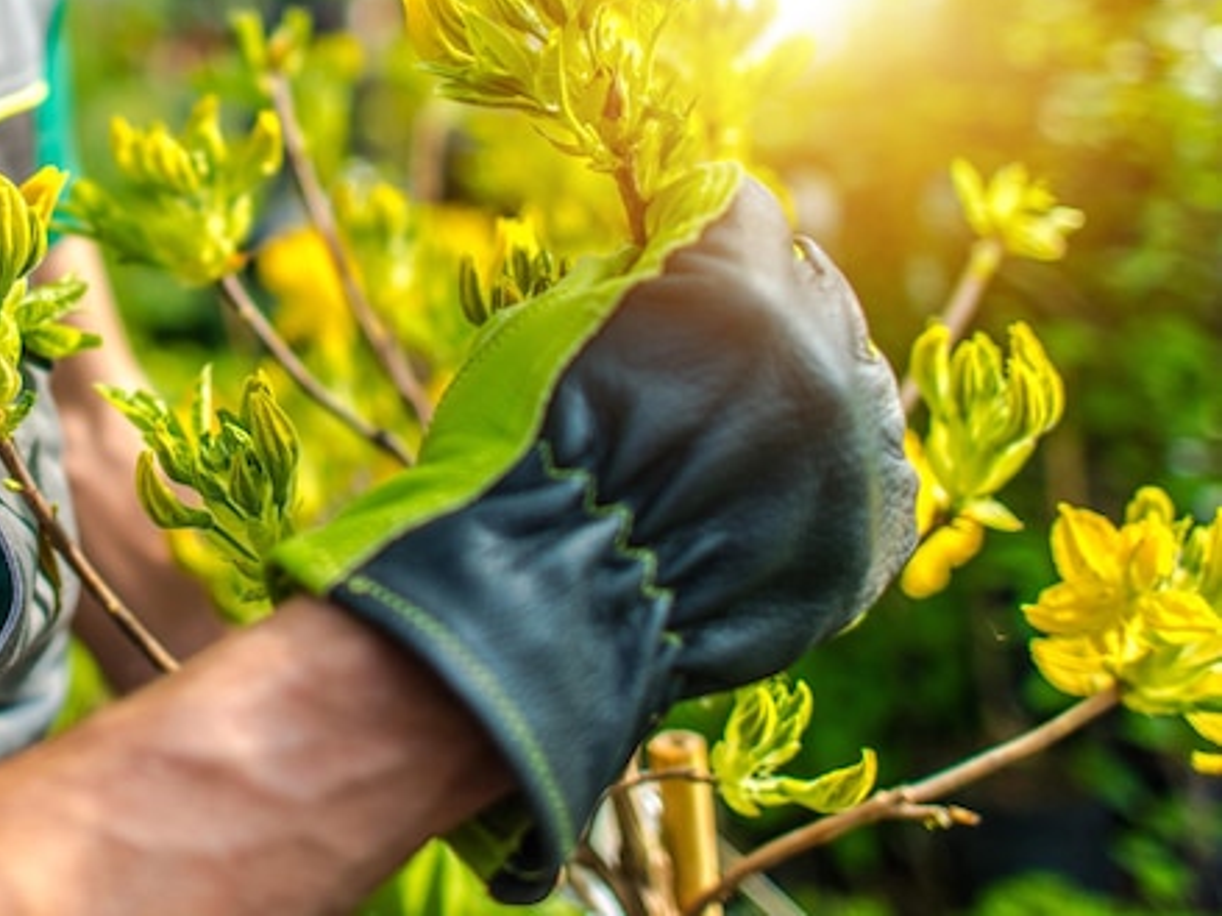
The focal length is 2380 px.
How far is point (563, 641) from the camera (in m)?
0.574
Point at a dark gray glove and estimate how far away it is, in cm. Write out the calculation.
Pixel: (630, 510)
Endpoints: (457, 845), (842, 282)
Apparent span = √((842 - 457)² + (845 - 282)²) = 682 px
Real span ≈ 16.9 cm
Distance = focal length · real span / apparent span = 2380 · 16.9 / 682 = 59.0 cm
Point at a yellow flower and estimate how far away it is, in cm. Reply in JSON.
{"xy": [583, 40], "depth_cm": 60.7}
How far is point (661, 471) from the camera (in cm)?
59.7
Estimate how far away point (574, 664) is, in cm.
57.4
